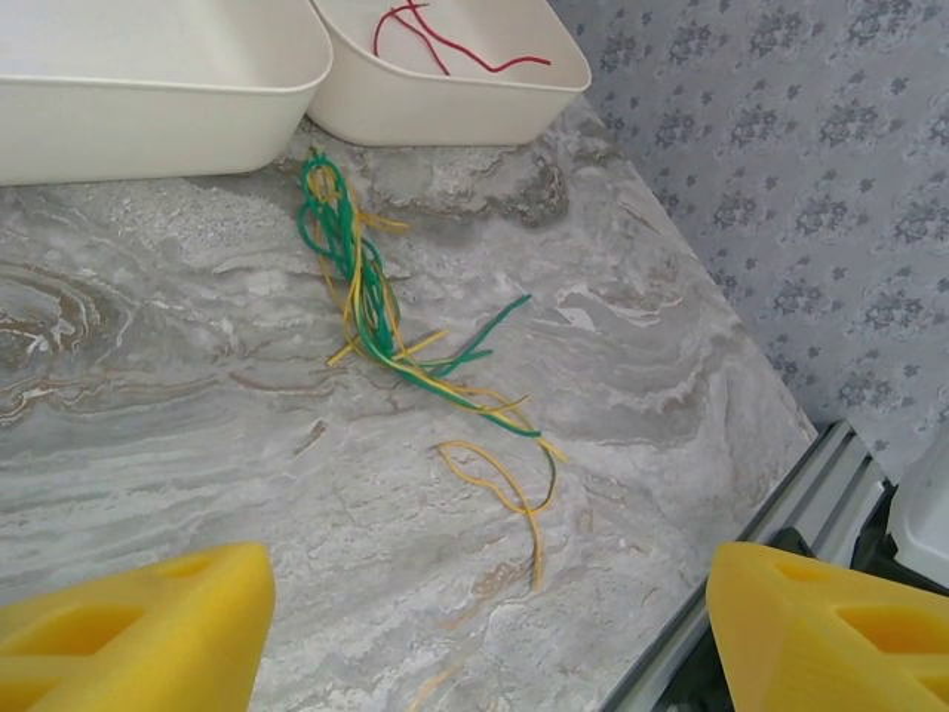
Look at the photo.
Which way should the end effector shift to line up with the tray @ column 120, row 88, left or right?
left
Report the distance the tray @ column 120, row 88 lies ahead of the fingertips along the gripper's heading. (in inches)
7.6 inches
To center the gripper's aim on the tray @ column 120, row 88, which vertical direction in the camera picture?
up
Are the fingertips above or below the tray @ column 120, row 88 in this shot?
below
